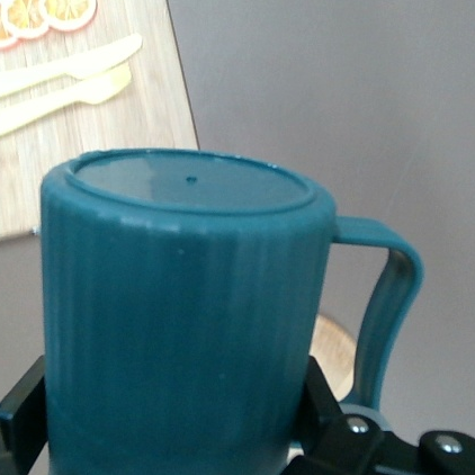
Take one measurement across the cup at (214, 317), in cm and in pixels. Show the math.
Real size ≈ 10.7 cm
Edge pixels: (44, 317), (402, 317)
Size in the image = 402 − 44 = 358 px
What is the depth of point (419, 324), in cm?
38.9
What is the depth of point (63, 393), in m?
0.113
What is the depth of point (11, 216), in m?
0.430
